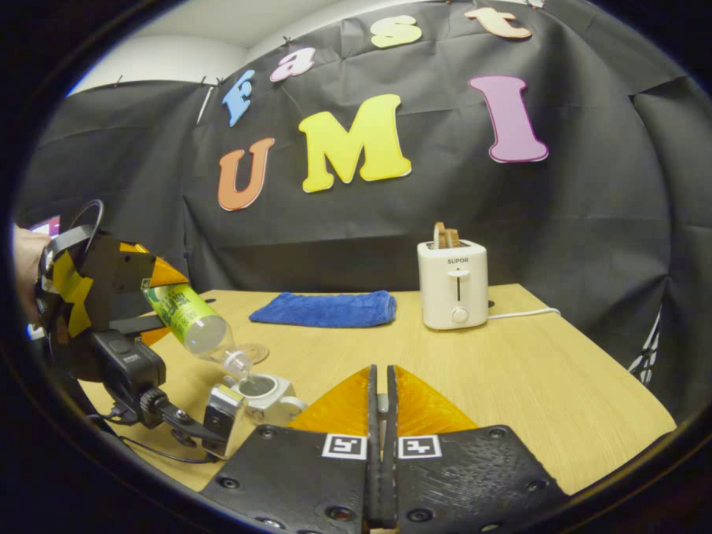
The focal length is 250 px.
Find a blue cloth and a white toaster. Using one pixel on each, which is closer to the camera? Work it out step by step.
Blue cloth: at (330, 311), depth ≈ 55.4 cm
White toaster: at (451, 265), depth ≈ 41.4 cm
Compare the depths: 41.4 < 55.4
Closer: white toaster
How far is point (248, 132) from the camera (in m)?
0.837
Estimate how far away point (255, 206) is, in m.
0.824
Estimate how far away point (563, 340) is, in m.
0.309
